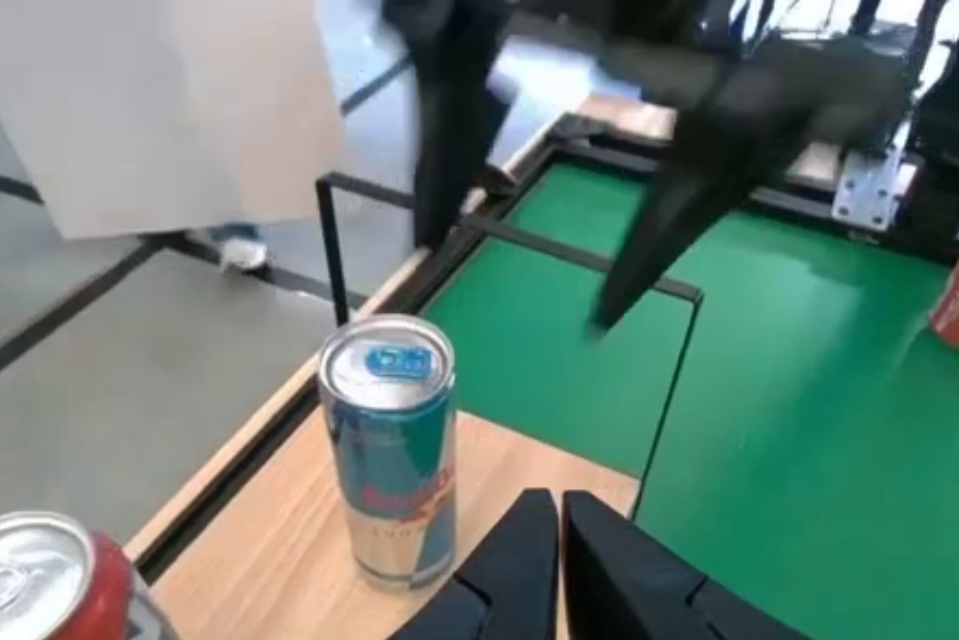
If the image were flipped so that left becomes right, which side of the red can seen at column 7, row 599 would the silver-blue can seen at column 392, row 445 be on, left or right?
(A) right (B) left
Answer: (B) left
If this shot were printed on clear film and looked at from the front, would the silver-blue can seen at column 392, row 445 appear on the right or left of the red can seen at column 7, row 599?
(A) right (B) left
Answer: (A) right
If a horizontal line sweeps down the photo from its top edge, which would it touch first, the red can seen at column 7, row 599 or the silver-blue can seen at column 392, row 445?
(A) the silver-blue can (B) the red can
Answer: (A) the silver-blue can
If this photo were turned upside down, which would then appear lower in it: the silver-blue can seen at column 392, row 445 or the red can seen at column 7, row 599?
(A) the silver-blue can (B) the red can
Answer: (A) the silver-blue can
